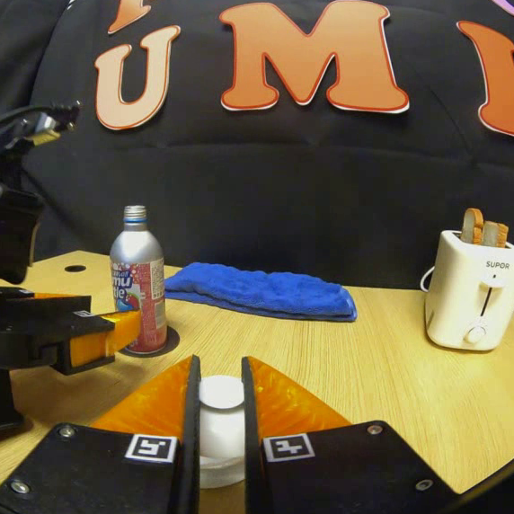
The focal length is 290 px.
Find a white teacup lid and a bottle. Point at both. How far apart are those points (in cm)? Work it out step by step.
White teacup lid: at (222, 394), depth ≈ 11.3 cm
Bottle: at (138, 286), depth ≈ 30.3 cm
Offset across the image ≈ 9.1 cm
Depth offset = 30.3 - 11.3 = 19.0 cm
Straight-line distance = √(offset across the image² + depth offset²) = √(9.1² + 19.0²) = 21.1 cm
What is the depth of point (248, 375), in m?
0.13
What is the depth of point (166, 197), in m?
0.65
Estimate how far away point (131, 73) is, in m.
0.62
